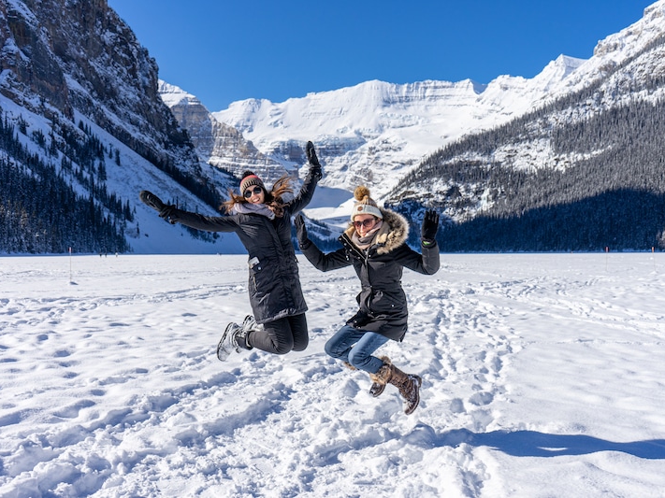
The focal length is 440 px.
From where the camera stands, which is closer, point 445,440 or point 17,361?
point 445,440

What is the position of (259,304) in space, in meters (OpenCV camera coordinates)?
(-0.87, 0.66, 5.24)

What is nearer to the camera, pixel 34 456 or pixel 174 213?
pixel 34 456

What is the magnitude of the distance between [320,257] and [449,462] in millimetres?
2597

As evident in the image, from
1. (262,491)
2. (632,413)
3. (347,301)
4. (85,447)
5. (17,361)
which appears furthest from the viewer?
(347,301)

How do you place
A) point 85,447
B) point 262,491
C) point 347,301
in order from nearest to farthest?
point 262,491, point 85,447, point 347,301

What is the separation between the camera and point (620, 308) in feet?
41.0

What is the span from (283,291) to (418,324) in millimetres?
6247

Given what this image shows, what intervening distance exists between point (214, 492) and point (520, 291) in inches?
672

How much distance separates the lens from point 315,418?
4823 millimetres

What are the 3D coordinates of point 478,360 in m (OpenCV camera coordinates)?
(2.44, 1.86, 7.30)

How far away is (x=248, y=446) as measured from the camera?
416cm

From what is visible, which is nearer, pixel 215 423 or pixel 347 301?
pixel 215 423

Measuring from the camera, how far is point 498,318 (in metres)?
11.7

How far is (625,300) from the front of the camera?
1424cm

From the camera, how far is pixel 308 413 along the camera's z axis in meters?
4.97

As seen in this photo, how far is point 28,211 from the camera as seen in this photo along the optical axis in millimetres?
75140

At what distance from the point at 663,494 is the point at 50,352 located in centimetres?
806

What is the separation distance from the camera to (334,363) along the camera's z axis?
7015mm

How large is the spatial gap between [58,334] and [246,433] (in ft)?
20.4

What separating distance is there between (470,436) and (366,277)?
6.28 ft

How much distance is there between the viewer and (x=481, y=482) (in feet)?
11.3

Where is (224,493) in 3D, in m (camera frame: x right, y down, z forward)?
(-0.82, 1.85, 3.30)
